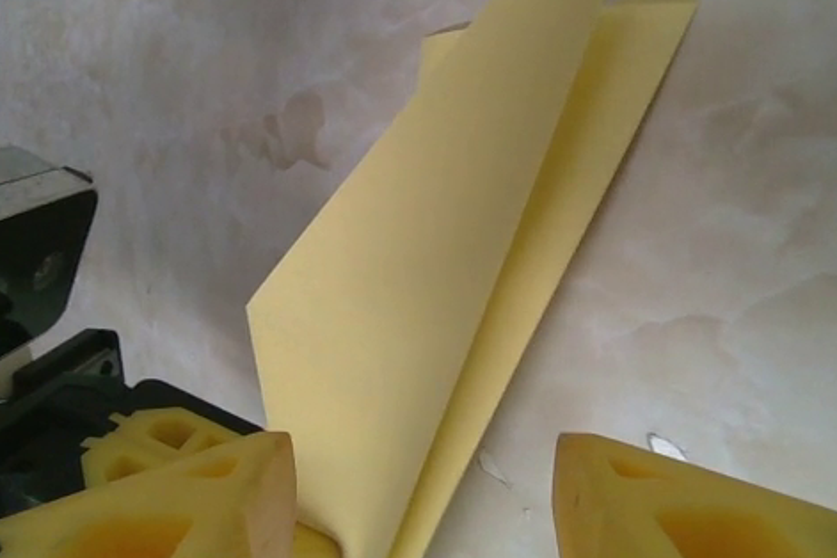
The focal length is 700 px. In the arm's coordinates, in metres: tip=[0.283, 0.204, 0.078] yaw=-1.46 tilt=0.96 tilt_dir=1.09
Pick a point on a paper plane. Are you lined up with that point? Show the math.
Paper plane: at (448, 286)
Where the gripper would land if it went straight down: (686, 388)
Gap right in the picture ≈ -0.027 m
Gap up in the picture ≈ 0.021 m
Picture right, in the arm's axes = (cos(yaw), sin(yaw)) = (cos(-1.46), sin(-1.46)) = (0.111, -0.994)
Picture up, in the arm's axes = (-sin(yaw), cos(yaw)) = (0.994, 0.111)
Move = gap right * picture right + gap up * picture up = -0.027 * (0.111, -0.994) + 0.021 * (0.994, 0.111) = (0.018, 0.029) m
Goal = tip + move = (0.283, 0.204) + (0.018, 0.029) = (0.301, 0.233) m
Distance to move = sqrt(0.018^2 + 0.029^2) = 0.034 m
Lined up (within 0.02 m)? 0.034 >= 0.02, so no
